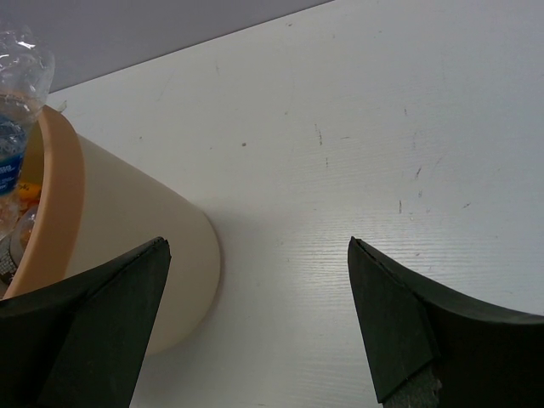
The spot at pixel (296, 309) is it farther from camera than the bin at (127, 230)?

yes

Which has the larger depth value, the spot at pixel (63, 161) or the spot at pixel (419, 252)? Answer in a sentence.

From the camera's viewpoint, the farther of the spot at pixel (63, 161) and the spot at pixel (419, 252) is the spot at pixel (419, 252).

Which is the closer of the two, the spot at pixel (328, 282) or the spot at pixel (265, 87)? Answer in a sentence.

Between the spot at pixel (265, 87) and the spot at pixel (328, 282), the nearer to the camera turns out to be the spot at pixel (328, 282).

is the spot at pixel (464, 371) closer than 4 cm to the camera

no

